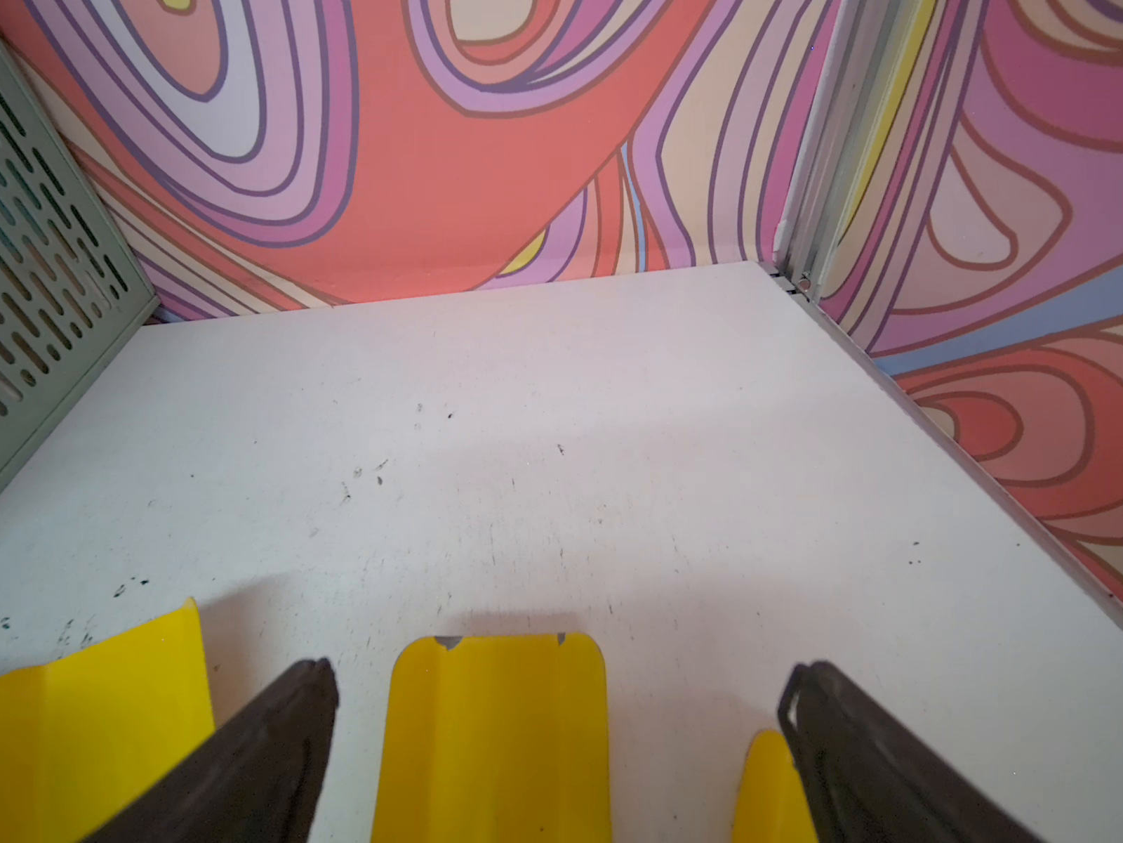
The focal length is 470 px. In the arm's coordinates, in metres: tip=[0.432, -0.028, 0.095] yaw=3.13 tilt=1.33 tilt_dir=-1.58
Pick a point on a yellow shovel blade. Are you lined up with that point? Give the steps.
Yellow shovel blade: at (497, 707)
Where the gripper would land if lowered vertically: (575, 800)
Offset right in the picture ≈ -0.025 m
Offset up in the picture ≈ 0.022 m
Picture right, in the arm's axes = (cos(yaw), sin(yaw)) = (cos(3.13), sin(3.13)) = (-1.000, 0.012)
Picture up, in the arm's axes = (-sin(yaw), cos(yaw)) = (-0.012, -1.000)
Move = offset right × picture right + offset up × picture up = -0.025 × (-1.000, 0.012) + 0.022 × (-0.012, -1.000) = (0.025, -0.022) m
New position = tip + move = (0.432, -0.028) + (0.025, -0.022) = (0.457, -0.050) m
Length of the move = √(0.025² + (-0.022)²) = 0.033 m
Lined up (within 0.02 m)? 0.033 ≥ 0.02, so no
